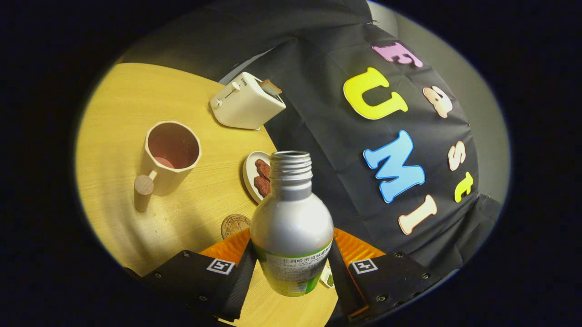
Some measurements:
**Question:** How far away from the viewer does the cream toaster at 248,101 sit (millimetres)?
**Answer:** 363 millimetres

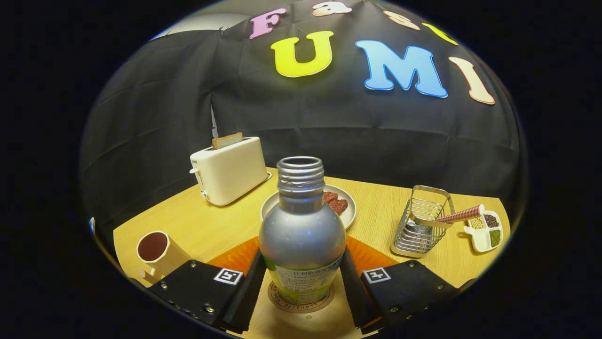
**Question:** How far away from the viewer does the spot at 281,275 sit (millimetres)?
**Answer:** 94 millimetres

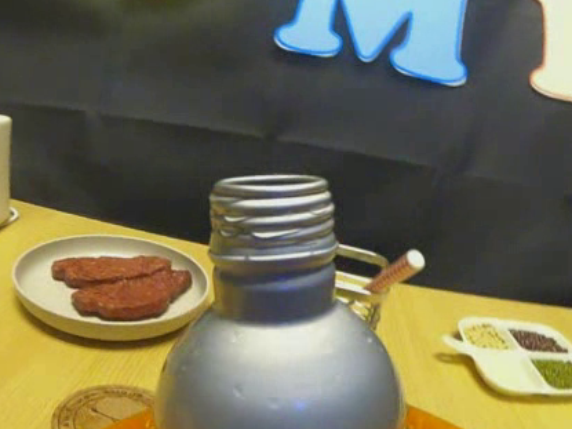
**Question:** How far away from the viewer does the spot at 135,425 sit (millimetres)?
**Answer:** 117 millimetres

